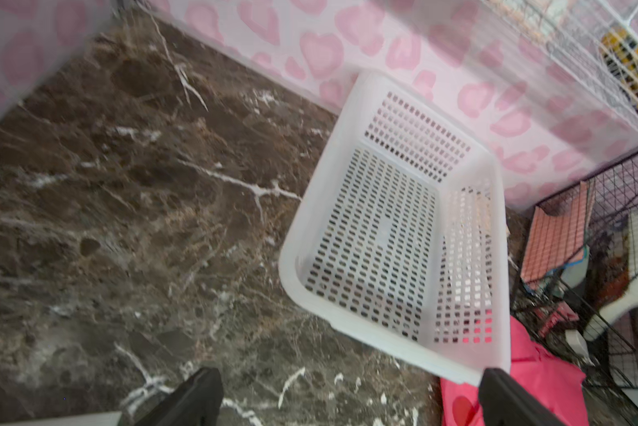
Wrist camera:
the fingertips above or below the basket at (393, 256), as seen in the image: below
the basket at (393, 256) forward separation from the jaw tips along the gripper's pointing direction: 284 millimetres
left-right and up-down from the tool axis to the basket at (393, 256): right by 62 millimetres, then down by 136 millimetres
